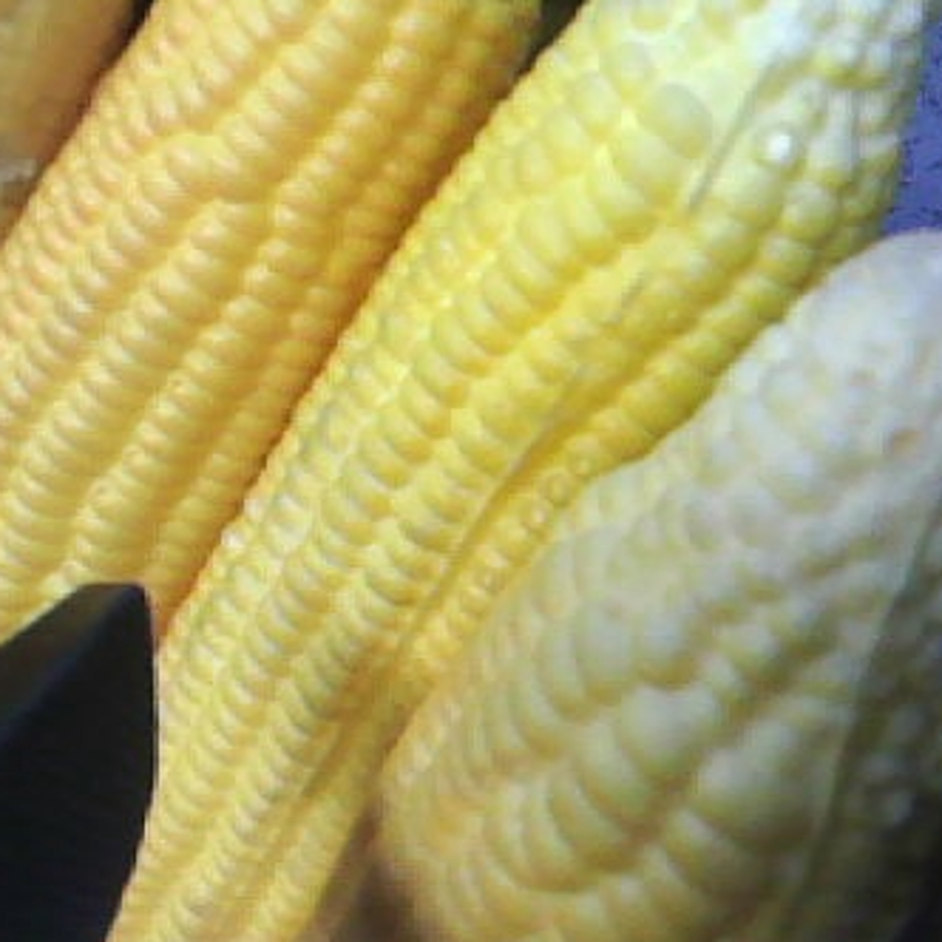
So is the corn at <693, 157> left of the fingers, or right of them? right
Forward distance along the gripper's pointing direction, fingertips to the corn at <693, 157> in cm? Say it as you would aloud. two centimetres
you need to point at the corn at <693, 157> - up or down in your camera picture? up
